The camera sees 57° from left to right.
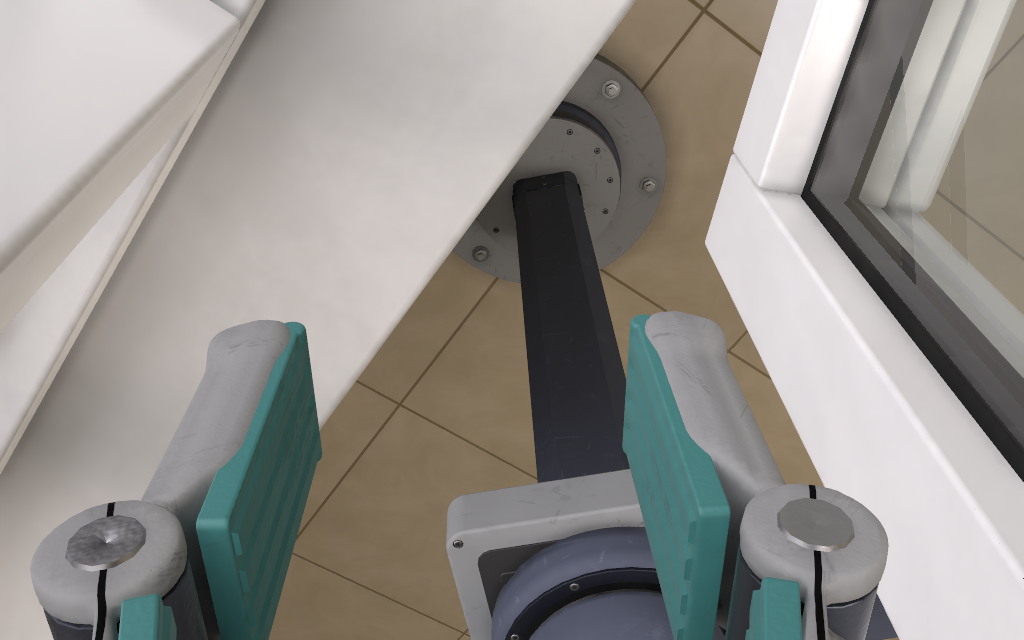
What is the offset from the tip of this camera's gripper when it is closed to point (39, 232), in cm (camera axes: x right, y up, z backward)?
(-10.3, 3.7, -8.4)

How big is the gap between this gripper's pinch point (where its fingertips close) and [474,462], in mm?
1571

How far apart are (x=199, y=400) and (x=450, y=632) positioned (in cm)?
187.5

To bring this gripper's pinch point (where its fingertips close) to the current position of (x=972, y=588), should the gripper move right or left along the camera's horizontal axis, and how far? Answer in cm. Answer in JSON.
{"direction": "right", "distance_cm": 11.2}

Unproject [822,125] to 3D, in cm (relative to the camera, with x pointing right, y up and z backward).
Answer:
(12.5, 7.8, -38.3)

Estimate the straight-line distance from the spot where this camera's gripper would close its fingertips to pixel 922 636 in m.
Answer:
0.16

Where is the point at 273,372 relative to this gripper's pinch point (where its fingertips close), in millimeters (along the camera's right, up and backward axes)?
(-26, 10, 7)

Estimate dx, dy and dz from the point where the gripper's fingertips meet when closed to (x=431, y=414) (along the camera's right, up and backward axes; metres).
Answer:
(-0.132, -0.146, -1.499)

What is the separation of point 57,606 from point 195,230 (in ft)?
1.43

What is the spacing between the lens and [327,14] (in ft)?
1.48

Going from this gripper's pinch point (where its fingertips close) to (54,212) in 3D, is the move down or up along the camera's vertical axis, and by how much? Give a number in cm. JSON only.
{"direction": "up", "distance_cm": 4.2}

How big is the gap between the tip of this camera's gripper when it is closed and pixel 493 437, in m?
1.54

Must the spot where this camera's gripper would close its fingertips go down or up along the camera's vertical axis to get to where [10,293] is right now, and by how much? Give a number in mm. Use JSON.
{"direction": "up", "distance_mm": 23}

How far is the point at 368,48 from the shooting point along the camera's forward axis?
461 mm

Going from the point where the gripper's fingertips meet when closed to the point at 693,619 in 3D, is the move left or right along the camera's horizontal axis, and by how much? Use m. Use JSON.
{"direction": "right", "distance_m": 0.027}

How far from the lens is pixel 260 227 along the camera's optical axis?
505 millimetres

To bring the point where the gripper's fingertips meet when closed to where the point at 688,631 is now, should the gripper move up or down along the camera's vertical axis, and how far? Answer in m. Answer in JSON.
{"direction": "down", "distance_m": 0.020}

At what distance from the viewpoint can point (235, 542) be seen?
104mm

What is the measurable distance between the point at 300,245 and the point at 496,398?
44.42 inches

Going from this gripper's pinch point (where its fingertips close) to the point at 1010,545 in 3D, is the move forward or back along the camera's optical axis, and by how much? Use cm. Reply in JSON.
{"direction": "forward", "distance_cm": 7.6}
